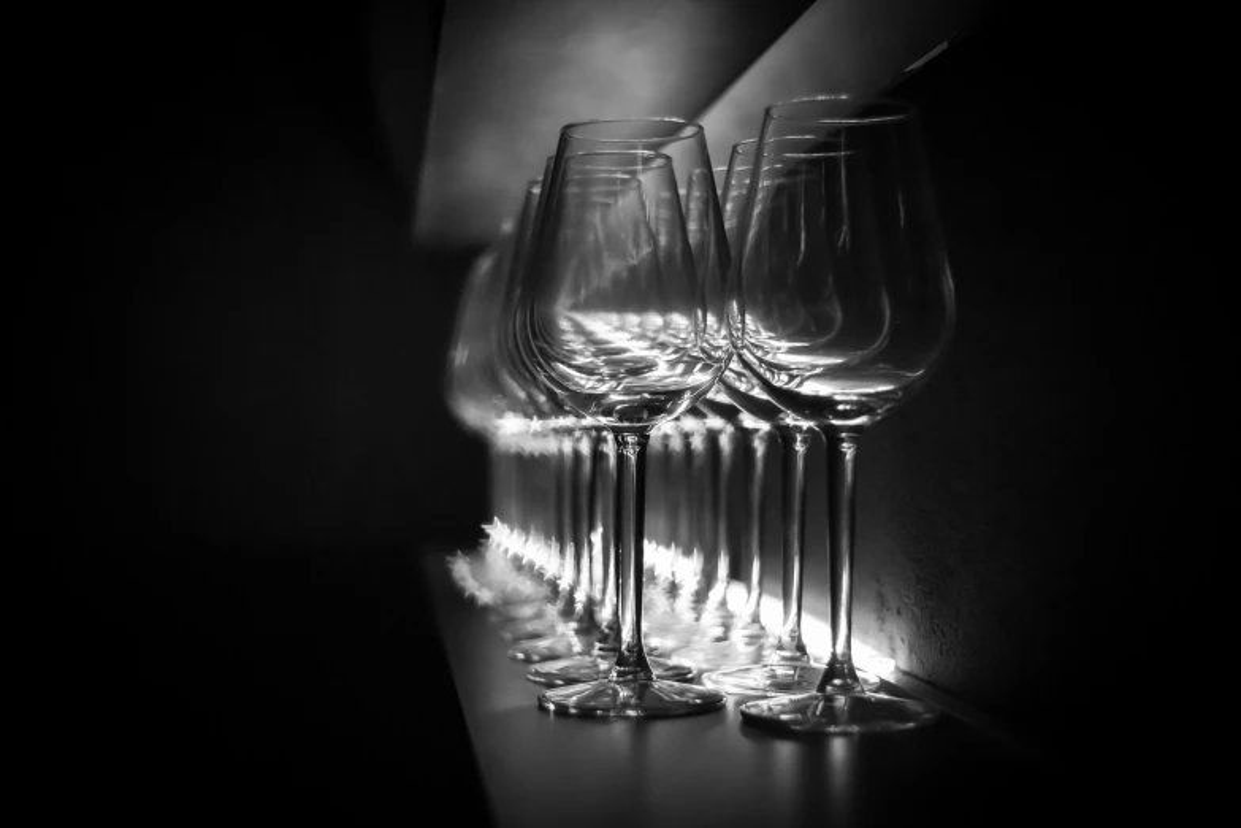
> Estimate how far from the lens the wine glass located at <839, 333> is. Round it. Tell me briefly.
Looks like 0.76 meters.
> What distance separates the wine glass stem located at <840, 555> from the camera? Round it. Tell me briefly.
Close to 0.78 meters.
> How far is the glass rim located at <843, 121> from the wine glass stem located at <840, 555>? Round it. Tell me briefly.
It comes to 0.16 meters.
